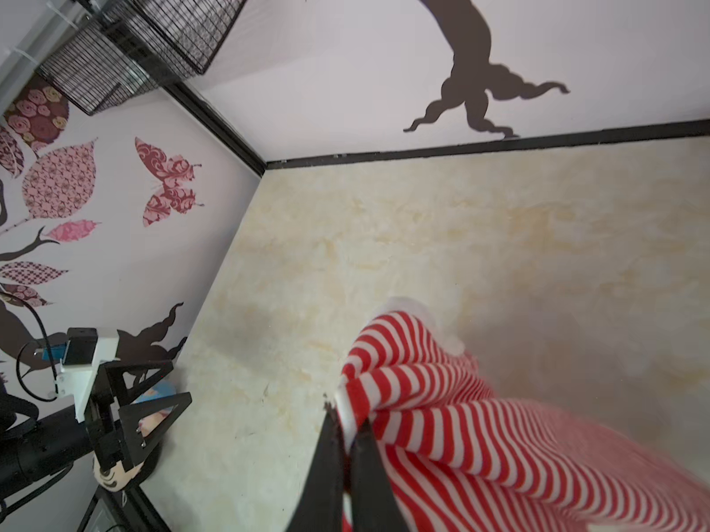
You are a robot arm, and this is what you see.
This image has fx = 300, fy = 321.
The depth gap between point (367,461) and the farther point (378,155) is 55.6 cm.
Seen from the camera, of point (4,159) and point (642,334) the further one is point (4,159).
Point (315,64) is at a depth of 51.2 cm.
